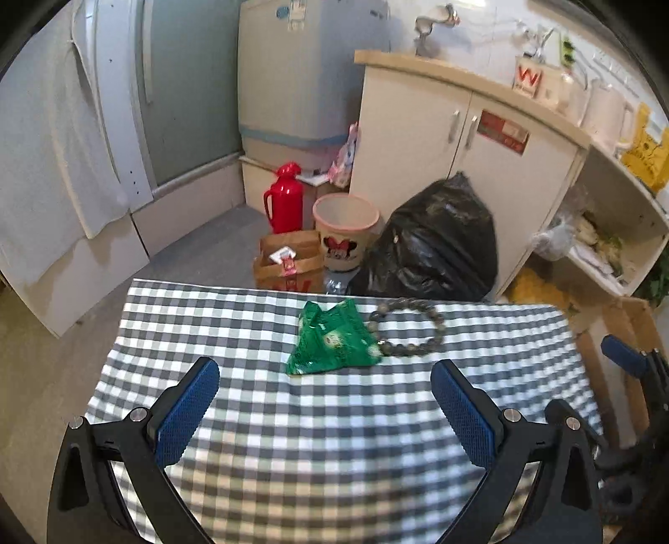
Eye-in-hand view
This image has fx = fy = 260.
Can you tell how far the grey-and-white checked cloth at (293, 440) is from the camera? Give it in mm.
around 169 millimetres
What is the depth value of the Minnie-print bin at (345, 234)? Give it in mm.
around 835 millimetres
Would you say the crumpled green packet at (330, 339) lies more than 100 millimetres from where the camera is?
yep
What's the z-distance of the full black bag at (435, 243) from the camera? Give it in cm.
around 67.7 centimetres
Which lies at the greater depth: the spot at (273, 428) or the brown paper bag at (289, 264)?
the brown paper bag at (289, 264)
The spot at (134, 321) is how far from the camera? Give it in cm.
around 21.2 centimetres
